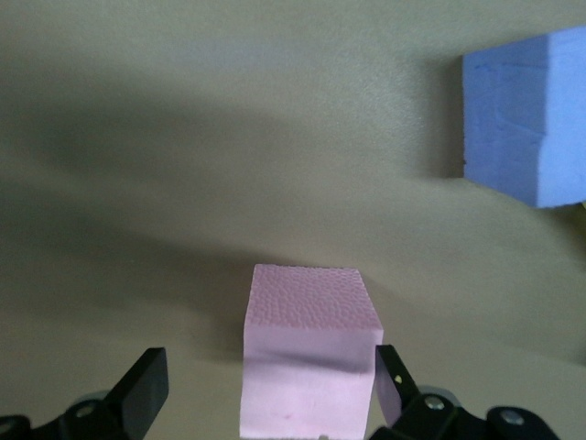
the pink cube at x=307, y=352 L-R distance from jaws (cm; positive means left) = -1.6
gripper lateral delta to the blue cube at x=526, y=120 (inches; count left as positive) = -3.9
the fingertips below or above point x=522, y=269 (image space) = below
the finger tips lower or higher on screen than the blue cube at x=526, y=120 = lower
